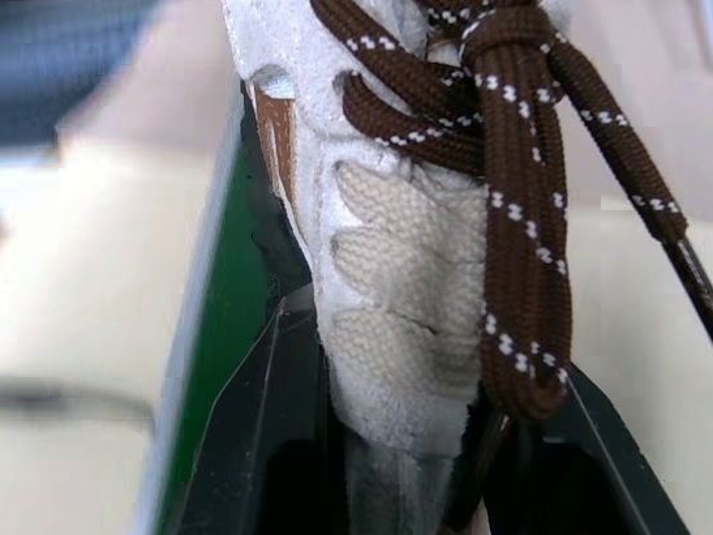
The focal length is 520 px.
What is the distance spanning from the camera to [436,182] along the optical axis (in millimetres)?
60

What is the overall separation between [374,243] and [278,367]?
0.78 inches

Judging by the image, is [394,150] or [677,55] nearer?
[394,150]

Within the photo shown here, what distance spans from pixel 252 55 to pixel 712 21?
1.069 ft

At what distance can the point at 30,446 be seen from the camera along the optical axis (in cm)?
22.4

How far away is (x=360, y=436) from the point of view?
6.0 cm

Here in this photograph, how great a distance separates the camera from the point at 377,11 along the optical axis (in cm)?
6.1

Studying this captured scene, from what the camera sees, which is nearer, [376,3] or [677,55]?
[376,3]

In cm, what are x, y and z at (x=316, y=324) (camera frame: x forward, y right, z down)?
(7.0, -0.6, 0.8)

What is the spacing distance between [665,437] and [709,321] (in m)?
0.137

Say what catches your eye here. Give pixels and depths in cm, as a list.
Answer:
- cream shoe (390, 260): 5.7 cm

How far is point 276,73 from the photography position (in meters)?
0.069

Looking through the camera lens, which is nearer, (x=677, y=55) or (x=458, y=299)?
(x=458, y=299)

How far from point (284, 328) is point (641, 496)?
47mm

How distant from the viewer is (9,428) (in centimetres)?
23.1

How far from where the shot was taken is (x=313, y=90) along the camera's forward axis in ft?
0.206

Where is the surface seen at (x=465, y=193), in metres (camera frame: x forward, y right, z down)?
(0.059, 0.012, -0.008)

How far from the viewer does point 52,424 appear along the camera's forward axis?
0.751 feet
